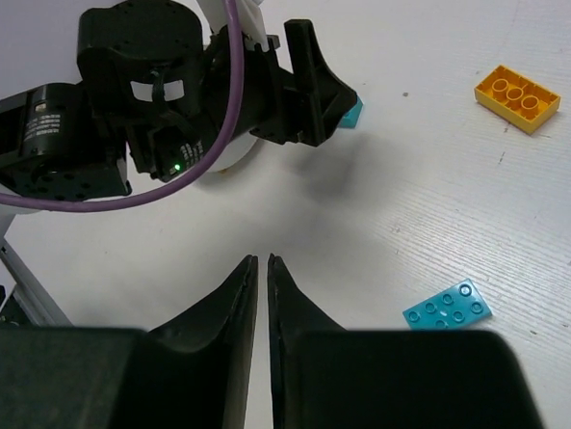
Pixel (343,28) and pixel (140,2): which is further from the camera?
Answer:
Pixel (343,28).
What depth would a depth sensor at the camera report for pixel (449,67)?
Answer:
40.9 cm.
Measure pixel (564,228) to pixel (140,2), straight line.
Answer:
35.5 cm.
